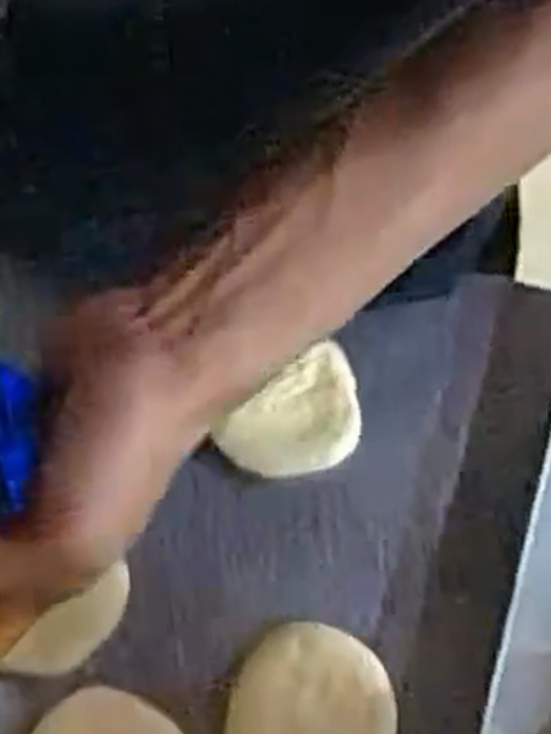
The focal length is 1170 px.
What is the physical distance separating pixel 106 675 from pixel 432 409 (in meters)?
0.20

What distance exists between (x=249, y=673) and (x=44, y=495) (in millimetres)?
207

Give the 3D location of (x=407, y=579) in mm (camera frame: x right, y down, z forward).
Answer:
(62, 101, 546)

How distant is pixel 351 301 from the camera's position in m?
0.38

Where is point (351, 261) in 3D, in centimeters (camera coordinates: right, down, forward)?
(2.4, -3.3, 37.8)

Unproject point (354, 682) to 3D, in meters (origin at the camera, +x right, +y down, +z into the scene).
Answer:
(0.036, 0.143, 0.521)

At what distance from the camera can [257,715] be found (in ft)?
1.70

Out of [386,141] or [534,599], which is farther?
[534,599]

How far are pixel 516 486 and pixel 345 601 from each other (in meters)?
0.10

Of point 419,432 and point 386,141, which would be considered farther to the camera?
point 419,432

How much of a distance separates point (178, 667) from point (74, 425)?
0.22 m

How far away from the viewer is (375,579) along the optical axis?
553mm

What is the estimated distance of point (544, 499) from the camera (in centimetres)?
53.2

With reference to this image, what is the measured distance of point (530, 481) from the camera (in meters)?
0.54

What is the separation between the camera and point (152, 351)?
1.218 ft

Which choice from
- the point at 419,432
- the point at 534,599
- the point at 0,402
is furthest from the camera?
the point at 419,432

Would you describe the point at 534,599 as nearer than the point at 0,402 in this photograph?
No

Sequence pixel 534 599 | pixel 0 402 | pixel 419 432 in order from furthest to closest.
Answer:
pixel 419 432, pixel 534 599, pixel 0 402

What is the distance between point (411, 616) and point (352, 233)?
22.8cm

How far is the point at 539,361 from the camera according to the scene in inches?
22.10

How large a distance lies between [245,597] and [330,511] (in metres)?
0.06

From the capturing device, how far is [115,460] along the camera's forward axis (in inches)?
14.07

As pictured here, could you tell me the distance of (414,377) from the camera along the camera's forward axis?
591 mm
